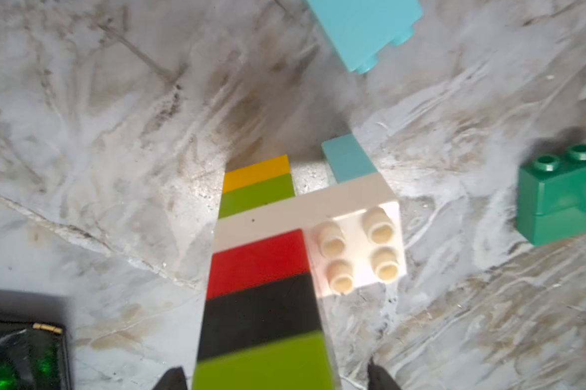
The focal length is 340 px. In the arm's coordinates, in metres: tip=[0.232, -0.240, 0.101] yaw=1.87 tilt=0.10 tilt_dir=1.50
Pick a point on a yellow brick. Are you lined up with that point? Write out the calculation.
Yellow brick: at (271, 168)
Spot straight below the gripper: (261, 201)
Gap right in the picture ≈ 0.005 m
Gap up in the picture ≈ 0.025 m
Picture right, in the arm's axes = (cos(yaw), sin(yaw)) = (cos(1.87), sin(1.87)) = (-0.295, 0.956)
Picture up, in the arm's axes = (-sin(yaw), cos(yaw)) = (-0.956, -0.295)
Move = gap right × picture right + gap up × picture up = 0.005 × (-0.295, 0.956) + 0.025 × (-0.956, -0.295) = (-0.025, -0.003) m
Goal = tip + move = (0.232, -0.240) + (-0.025, -0.003) = (0.207, -0.243) m
Distance to move = √((-0.025)² + (-0.003)²) = 0.025 m
Lined up (within 0.02 m)? 0.025 ≥ 0.02, so no
